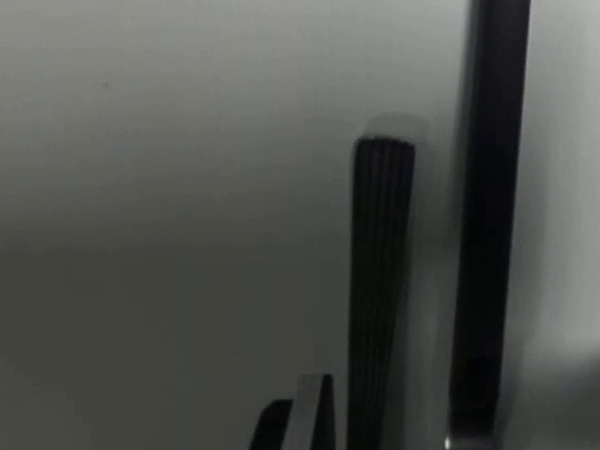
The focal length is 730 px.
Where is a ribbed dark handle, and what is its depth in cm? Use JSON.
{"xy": [381, 282], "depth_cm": 17.4}
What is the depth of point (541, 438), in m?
0.196
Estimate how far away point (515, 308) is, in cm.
18.2
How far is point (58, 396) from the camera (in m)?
0.180
